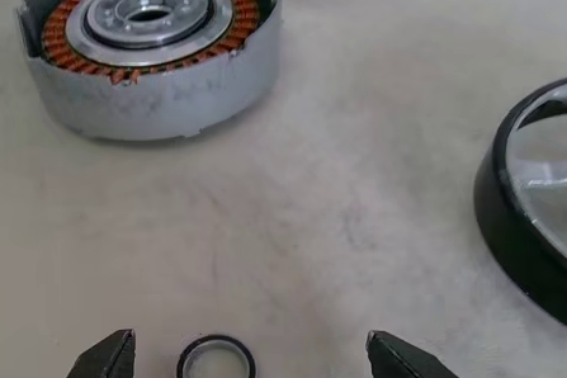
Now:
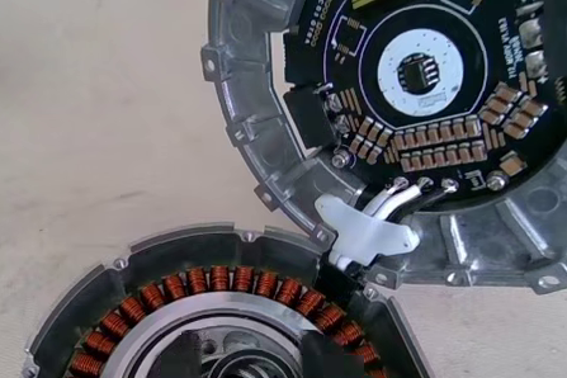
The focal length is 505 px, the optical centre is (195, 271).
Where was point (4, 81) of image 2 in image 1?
out of view
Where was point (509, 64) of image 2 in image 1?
out of view
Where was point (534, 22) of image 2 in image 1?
out of view
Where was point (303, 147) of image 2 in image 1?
out of view
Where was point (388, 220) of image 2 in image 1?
out of view
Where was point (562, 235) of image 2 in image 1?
out of view
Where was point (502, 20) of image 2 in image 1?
out of view
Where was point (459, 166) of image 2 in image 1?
out of view
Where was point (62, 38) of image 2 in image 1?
out of view
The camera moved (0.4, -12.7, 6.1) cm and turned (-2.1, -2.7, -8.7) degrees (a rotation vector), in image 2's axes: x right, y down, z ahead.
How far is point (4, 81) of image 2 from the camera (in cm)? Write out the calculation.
In image 1: out of view, so can't triangulate
Estimated depth ≈ 21.0 cm
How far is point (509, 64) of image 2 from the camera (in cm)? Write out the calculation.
In image 1: out of view, so can't triangulate
Estimated depth ≈ 8.3 cm
